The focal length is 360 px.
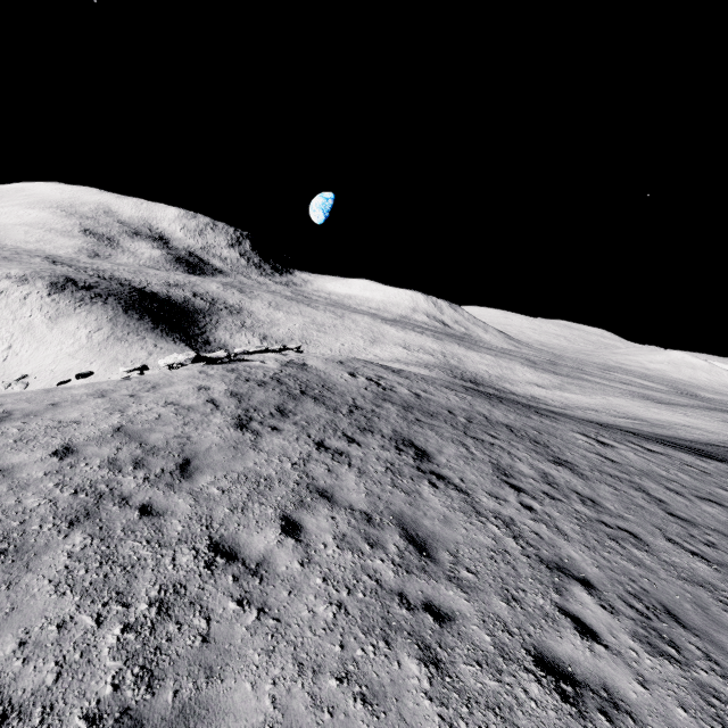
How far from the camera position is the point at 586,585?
18.5ft

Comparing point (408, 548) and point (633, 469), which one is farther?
point (633, 469)

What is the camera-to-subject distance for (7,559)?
12.8 ft

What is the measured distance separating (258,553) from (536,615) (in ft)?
12.3

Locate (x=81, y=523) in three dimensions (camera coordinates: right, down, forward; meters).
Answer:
(-3.60, 2.04, 4.64)

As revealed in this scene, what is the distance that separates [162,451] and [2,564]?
3.06 metres

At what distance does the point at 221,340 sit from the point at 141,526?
7740 cm

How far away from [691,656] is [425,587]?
3.47 meters

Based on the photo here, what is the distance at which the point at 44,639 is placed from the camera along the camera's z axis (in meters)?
3.21

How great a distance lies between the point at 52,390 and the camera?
31.1 ft

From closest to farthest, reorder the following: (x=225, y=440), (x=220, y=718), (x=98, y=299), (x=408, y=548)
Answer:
(x=220, y=718) < (x=408, y=548) < (x=225, y=440) < (x=98, y=299)

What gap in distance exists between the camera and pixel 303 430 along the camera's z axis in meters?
9.41

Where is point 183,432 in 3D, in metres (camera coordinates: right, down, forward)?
(-3.87, 1.48, 7.81)

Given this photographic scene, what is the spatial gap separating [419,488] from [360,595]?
11.1ft

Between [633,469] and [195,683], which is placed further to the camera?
[633,469]

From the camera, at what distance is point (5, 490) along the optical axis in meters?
4.92

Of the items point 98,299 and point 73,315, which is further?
point 98,299

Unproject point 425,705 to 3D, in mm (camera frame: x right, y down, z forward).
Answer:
(572, 3155, 3359)

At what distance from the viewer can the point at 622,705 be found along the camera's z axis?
379 cm

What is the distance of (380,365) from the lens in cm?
2519

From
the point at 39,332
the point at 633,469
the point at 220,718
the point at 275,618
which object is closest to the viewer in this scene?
the point at 220,718

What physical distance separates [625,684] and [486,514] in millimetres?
3190

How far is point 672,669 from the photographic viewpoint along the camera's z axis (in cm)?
441
